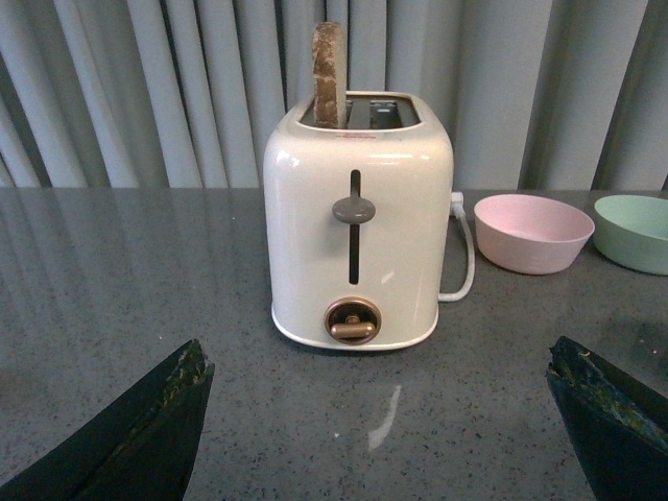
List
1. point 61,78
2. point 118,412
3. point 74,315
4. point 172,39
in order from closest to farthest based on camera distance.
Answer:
point 118,412, point 74,315, point 172,39, point 61,78

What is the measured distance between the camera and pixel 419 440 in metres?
0.254

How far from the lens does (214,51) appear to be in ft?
1.761

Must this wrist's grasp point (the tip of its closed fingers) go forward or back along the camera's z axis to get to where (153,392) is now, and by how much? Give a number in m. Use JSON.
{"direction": "back", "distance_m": 0.024}

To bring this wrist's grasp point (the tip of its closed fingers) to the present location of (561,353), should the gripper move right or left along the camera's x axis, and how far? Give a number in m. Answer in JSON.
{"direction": "right", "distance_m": 0.043}

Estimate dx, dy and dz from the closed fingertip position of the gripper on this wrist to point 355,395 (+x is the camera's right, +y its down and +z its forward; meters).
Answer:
(0.006, 0.073, 0.183)

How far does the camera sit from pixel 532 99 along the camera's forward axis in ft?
1.845

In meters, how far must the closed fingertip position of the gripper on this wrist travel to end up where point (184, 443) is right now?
0.046

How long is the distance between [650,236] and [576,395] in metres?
0.396

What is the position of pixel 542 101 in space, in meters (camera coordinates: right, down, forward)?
(0.297, -0.220, 0.588)

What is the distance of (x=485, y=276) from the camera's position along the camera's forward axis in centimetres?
41.4

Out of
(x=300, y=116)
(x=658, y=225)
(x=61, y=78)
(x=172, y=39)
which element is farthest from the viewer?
(x=61, y=78)

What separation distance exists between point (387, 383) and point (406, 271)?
8.3 centimetres

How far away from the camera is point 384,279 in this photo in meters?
0.273

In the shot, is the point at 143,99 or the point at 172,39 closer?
the point at 172,39

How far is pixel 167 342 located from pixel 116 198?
36.0cm

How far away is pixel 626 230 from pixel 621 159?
10.57 inches

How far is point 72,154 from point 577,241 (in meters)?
0.697

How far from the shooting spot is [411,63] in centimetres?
53.6

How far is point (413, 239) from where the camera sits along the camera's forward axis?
0.856 feet

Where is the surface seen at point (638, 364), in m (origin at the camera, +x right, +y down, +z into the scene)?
(0.229, 0.081, 0.310)

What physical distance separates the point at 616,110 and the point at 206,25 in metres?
0.568

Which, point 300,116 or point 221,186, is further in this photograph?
point 221,186

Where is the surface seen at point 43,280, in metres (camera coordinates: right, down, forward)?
(-0.294, 0.024, 0.417)

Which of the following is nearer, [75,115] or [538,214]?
[538,214]

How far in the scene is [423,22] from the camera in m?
0.511

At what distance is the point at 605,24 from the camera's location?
0.503 m
